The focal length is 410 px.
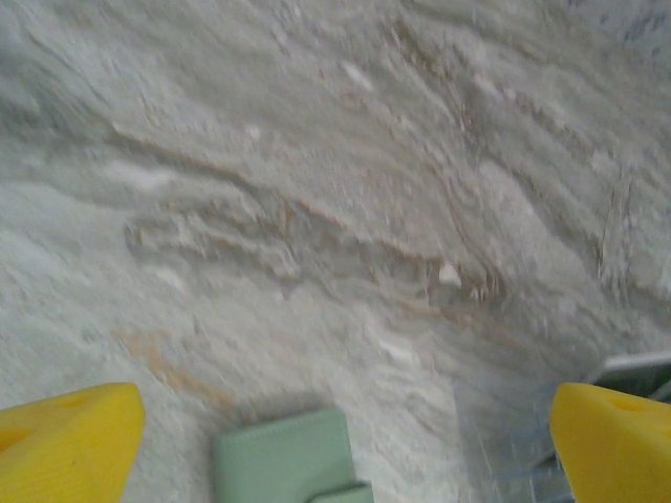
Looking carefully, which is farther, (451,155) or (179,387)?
(451,155)

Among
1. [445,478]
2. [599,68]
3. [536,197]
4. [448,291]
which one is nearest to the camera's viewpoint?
[445,478]

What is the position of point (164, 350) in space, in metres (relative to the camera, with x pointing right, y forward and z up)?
(-0.095, 0.219, -0.053)

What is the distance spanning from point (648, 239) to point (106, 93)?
542 millimetres

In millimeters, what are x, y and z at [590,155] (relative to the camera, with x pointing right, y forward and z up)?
(284, 462, 110)

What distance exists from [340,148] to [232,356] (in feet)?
0.557

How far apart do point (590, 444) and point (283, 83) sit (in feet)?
0.966

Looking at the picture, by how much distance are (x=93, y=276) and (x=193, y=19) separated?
0.638ft

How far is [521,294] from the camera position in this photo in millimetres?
348

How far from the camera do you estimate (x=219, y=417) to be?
22.1cm

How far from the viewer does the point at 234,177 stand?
26.7 cm

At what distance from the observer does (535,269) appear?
36.5 centimetres

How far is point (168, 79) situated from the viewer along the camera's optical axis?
0.267 metres

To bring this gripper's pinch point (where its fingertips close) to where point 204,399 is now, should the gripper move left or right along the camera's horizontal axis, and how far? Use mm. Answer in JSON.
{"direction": "left", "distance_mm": 74}

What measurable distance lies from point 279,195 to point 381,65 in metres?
0.167

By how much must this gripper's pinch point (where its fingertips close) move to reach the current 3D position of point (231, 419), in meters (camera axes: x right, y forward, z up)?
(-0.061, 0.130, -0.056)

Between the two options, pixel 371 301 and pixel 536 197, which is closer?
pixel 371 301

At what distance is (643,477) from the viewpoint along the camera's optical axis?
66 millimetres

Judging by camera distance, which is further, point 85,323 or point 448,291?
point 448,291

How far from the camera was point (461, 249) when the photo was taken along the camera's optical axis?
0.334 metres

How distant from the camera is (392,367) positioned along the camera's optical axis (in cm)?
27.5

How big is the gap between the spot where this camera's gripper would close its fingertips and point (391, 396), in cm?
18.8

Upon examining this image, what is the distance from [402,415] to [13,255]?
23.8 cm

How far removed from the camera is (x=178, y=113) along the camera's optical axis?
263 mm

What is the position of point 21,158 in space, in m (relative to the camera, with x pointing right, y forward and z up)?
(-0.170, 0.217, 0.050)

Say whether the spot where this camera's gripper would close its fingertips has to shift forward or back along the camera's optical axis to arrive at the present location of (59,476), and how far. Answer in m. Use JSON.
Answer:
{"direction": "back", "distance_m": 0.025}

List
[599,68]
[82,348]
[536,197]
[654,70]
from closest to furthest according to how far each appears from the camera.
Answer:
[82,348]
[536,197]
[599,68]
[654,70]
